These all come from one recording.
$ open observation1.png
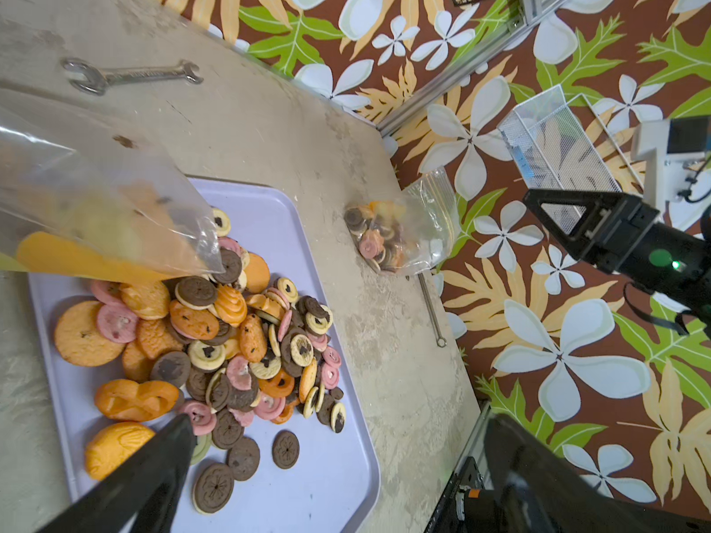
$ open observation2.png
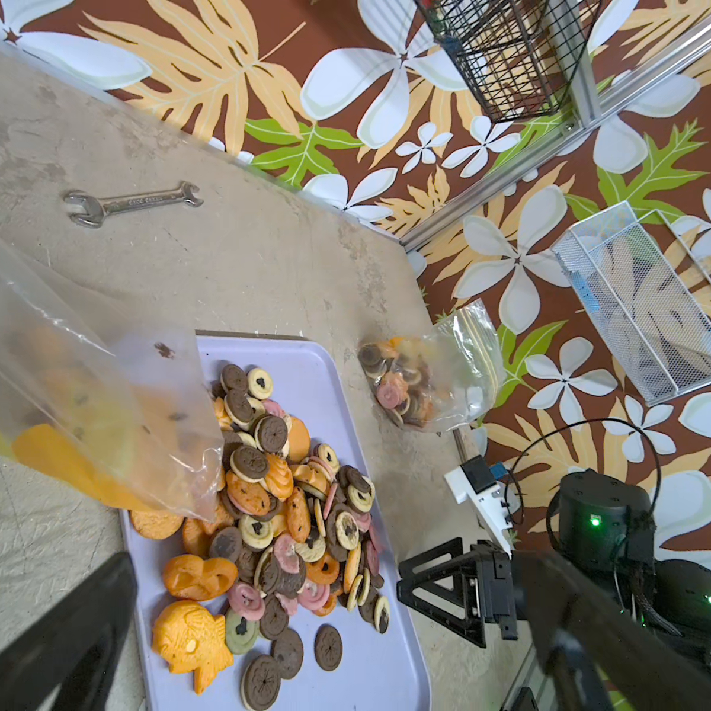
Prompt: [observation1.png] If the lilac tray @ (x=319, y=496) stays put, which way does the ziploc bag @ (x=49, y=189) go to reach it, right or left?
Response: Right.

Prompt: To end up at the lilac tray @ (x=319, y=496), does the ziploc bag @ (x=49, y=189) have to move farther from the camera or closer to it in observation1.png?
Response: Farther.

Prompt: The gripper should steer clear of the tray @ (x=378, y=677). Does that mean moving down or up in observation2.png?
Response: Up.

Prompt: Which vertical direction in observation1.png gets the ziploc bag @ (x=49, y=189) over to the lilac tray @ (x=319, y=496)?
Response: Down.

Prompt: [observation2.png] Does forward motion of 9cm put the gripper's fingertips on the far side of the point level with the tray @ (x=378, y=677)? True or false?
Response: False.

